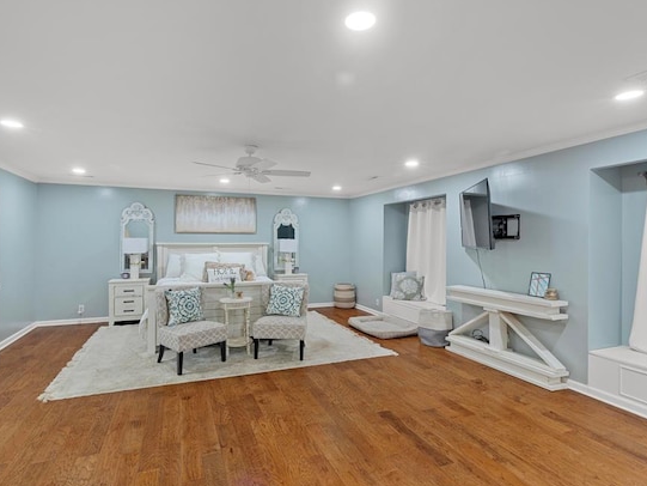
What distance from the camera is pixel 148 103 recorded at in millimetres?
2632

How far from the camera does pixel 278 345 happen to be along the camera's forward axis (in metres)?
4.93

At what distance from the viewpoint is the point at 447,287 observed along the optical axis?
5033 mm

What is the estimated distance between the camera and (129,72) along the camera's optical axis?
214cm

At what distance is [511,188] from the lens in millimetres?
4373

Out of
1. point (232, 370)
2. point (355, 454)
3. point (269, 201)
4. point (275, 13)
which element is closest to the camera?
point (275, 13)

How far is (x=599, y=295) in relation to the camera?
11.9 feet

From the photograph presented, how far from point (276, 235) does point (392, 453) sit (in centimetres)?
537

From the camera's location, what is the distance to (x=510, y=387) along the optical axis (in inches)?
145

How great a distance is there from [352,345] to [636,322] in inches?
120

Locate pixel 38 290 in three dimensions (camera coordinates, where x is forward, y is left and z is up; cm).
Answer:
(577, 475, -79)

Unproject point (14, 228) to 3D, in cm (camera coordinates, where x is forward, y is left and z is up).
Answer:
(494, 443, 22)

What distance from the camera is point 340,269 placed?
8024mm

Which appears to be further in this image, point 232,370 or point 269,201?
point 269,201

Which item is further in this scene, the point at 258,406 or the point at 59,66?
the point at 258,406

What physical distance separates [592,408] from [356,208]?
5.36 meters

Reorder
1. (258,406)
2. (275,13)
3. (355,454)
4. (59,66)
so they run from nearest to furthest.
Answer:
(275,13) < (59,66) < (355,454) < (258,406)

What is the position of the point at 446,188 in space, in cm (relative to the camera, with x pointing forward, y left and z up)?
(539, -184, 82)

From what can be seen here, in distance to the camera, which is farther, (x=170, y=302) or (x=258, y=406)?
(x=170, y=302)

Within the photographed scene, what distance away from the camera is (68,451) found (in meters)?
2.42

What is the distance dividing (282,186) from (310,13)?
510cm

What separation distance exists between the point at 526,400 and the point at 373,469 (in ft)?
6.16

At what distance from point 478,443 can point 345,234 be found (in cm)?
571
